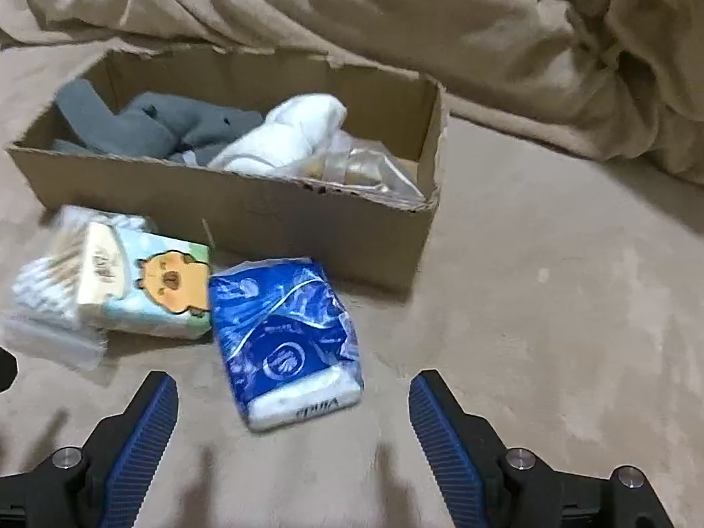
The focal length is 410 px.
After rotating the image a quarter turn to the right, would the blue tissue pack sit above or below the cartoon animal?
below

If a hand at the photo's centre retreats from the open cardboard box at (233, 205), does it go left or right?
right

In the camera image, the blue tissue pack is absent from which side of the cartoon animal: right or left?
left

